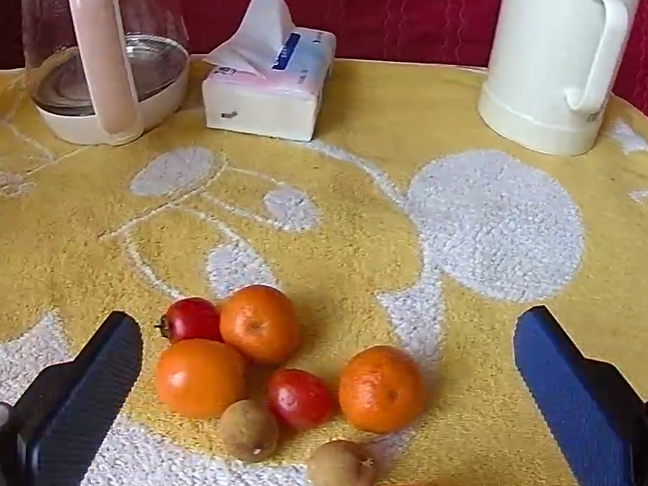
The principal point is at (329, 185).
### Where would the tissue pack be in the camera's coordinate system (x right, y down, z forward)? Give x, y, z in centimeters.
[-4.9, -7.4, 37.1]

